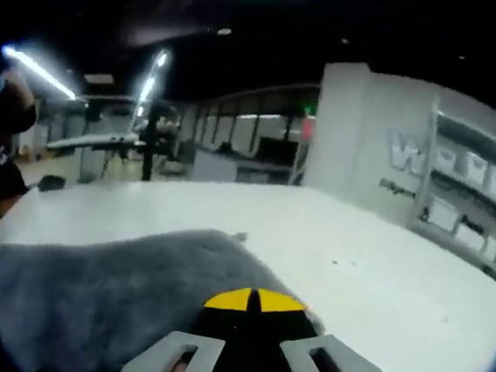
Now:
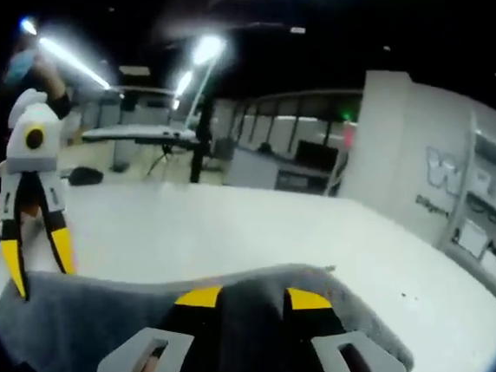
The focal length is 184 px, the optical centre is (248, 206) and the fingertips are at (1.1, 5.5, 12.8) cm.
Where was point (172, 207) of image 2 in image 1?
[126, 205]
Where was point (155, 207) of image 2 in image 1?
[111, 206]
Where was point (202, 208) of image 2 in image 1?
[153, 203]
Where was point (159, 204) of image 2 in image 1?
[114, 202]
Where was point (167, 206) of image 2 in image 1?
[122, 204]
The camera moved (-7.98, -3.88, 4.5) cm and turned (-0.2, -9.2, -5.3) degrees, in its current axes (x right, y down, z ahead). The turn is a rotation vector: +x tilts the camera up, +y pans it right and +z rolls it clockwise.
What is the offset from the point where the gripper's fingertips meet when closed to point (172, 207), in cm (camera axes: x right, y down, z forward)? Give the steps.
In image 1: (126, 205)
Lens distortion: too large to triangulate
Depth by eye ≈ 30.6 cm
Right of the camera ≈ -13.5 cm
Down from the camera ≈ 0.3 cm
Offset = (right, down, depth) - fingertips = (-13.5, 0.3, 30.6) - (1.1, 5.5, 12.8) = (-14.6, -5.2, 17.8) cm
Between the fingers? no
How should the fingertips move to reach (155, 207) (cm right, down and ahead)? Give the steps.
In image 1: (111, 206)
Lens distortion: too large to triangulate
Depth by eye ≈ 28.9 cm
Right of the camera ≈ -16.0 cm
Down from the camera ≈ 0.3 cm
Offset = (right, down, depth) - fingertips = (-16.0, 0.3, 28.9) - (1.1, 5.5, 12.8) = (-17.1, -5.2, 16.1) cm
Between the fingers? no
